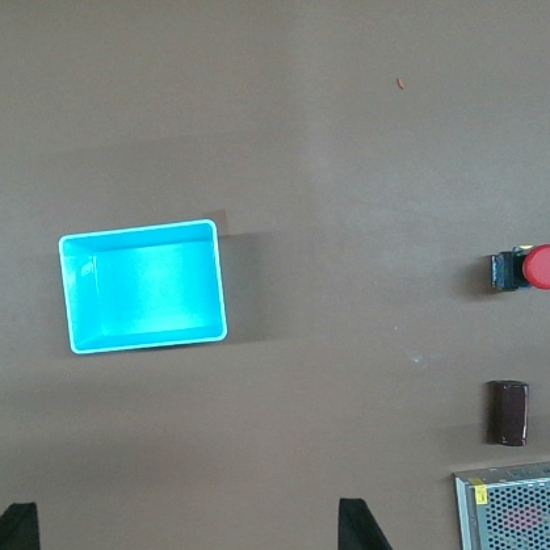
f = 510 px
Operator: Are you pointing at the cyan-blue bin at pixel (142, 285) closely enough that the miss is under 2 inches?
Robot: Nope.
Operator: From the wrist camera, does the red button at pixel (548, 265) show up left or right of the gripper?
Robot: Right, I think.
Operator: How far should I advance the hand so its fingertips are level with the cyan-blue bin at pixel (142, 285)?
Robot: Looks like 37 centimetres.
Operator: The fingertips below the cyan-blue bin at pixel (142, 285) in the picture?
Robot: Yep.
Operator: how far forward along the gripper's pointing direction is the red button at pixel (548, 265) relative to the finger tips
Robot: Around 28 centimetres forward.
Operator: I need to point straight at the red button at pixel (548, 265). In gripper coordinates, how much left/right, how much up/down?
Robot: Move 29 centimetres right and 9 centimetres up.
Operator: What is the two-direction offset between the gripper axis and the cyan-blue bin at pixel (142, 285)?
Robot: It's 7 centimetres left and 7 centimetres up.
